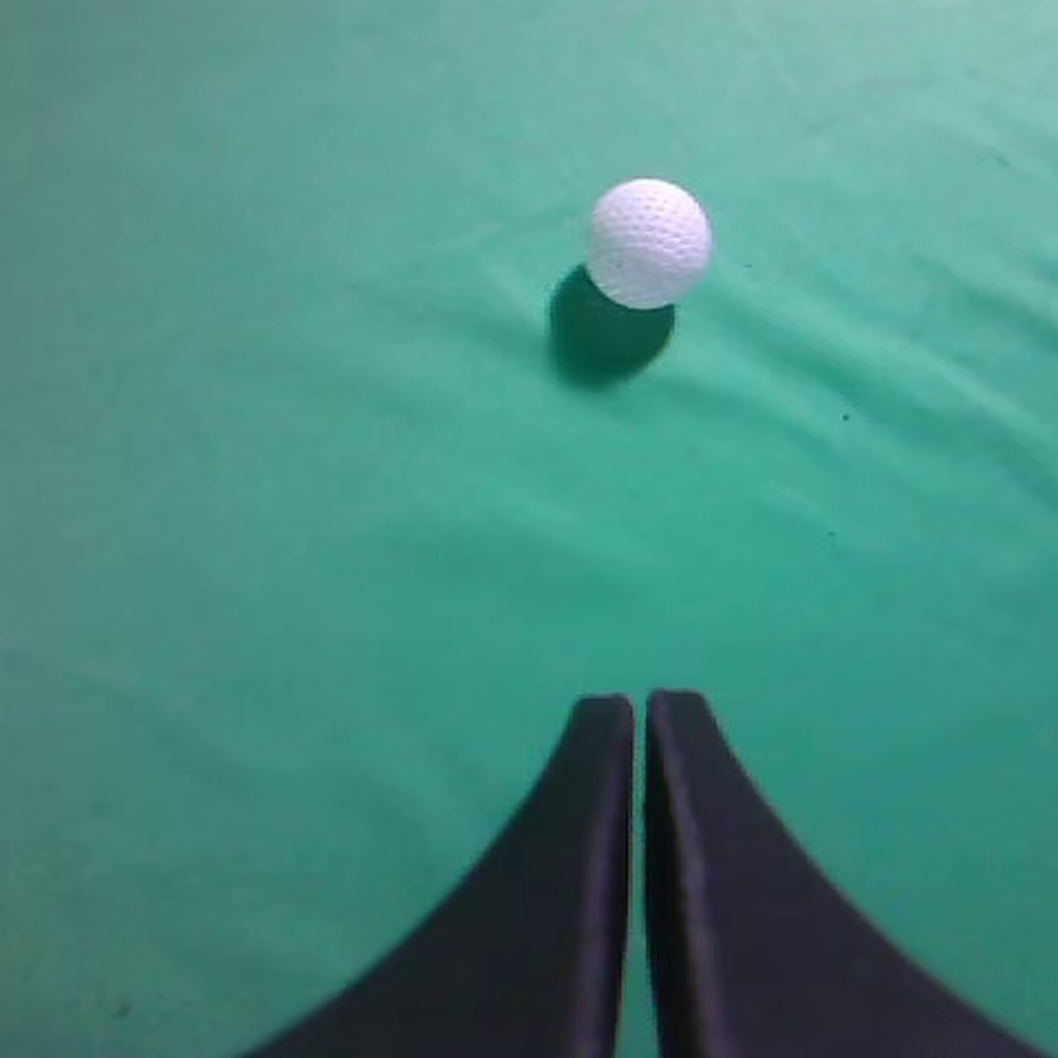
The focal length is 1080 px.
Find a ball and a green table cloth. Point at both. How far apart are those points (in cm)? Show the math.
Ball: pixel (651, 232), depth ≈ 33.1 cm
Green table cloth: pixel (959, 490), depth ≈ 35.5 cm
Offset in the image plane ≈ 12.8 cm
Depth offset = 35.5 - 33.1 = 2.4 cm
Total distance = √(offset in the image plane² + depth offset²) = √(12.8² + 2.4²) = 13.0 cm
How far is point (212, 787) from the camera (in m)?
0.286
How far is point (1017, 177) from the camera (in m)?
0.409
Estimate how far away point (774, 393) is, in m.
0.358
